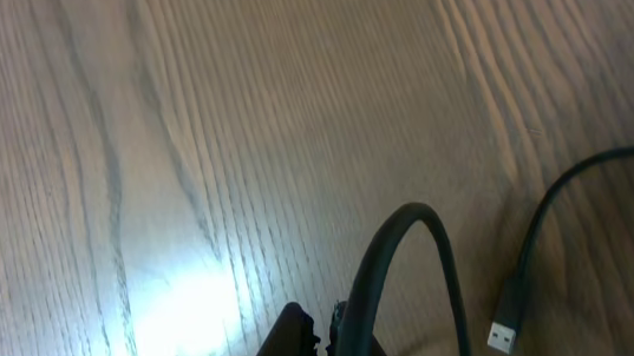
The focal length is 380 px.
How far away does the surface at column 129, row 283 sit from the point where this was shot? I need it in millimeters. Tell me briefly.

Looks like 244 millimeters.

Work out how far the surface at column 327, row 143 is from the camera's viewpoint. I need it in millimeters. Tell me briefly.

It's roughly 243 millimeters from the lens.

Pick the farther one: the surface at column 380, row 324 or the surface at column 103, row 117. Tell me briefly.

The surface at column 103, row 117, it's more distant.

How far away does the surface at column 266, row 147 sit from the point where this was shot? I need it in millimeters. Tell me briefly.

248 millimeters, roughly.

